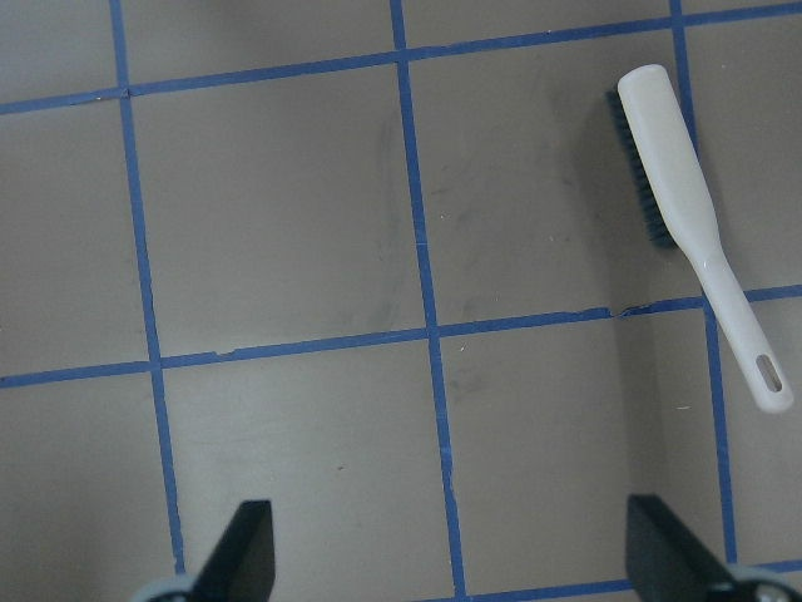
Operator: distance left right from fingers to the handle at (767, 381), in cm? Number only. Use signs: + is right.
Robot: 24.5
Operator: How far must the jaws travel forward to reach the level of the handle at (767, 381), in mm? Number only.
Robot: 253
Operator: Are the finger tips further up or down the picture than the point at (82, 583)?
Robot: up
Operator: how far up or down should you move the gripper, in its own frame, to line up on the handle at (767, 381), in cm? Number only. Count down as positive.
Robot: 2.5
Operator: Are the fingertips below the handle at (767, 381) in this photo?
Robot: yes
